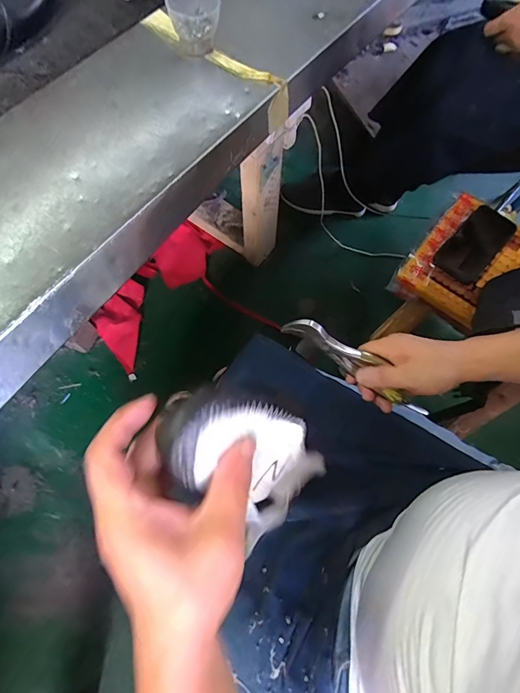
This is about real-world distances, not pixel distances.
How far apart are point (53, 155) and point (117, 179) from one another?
0.077 meters

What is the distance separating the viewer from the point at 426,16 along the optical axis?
127.1 centimetres

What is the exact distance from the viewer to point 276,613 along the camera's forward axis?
41.1 centimetres

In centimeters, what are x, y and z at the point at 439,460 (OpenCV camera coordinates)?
(21.3, 13.5, 45.3)

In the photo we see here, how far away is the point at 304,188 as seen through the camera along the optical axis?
1277 mm

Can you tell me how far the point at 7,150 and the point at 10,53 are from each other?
24.3 centimetres

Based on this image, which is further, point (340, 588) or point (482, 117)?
point (482, 117)

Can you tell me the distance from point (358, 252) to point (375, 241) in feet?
0.203

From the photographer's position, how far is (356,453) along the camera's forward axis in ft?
1.487

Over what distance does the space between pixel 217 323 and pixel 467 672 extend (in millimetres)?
926

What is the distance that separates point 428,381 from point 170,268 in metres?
0.871

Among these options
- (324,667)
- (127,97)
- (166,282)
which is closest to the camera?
(324,667)

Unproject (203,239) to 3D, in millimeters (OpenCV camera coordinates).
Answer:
(-164, -314, 1131)

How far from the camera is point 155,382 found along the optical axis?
3.444 ft

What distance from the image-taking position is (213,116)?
0.467 meters

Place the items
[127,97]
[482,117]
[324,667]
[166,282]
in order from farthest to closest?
[166,282]
[482,117]
[127,97]
[324,667]

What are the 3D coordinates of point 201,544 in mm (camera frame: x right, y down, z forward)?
(-31, 108, 213)

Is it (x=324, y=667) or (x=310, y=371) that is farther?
(x=310, y=371)

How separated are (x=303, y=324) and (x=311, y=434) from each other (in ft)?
0.427

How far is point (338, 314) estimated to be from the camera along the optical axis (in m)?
1.096

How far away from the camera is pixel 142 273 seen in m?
1.129

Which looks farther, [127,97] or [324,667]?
[127,97]

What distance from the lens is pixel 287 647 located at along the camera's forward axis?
397mm
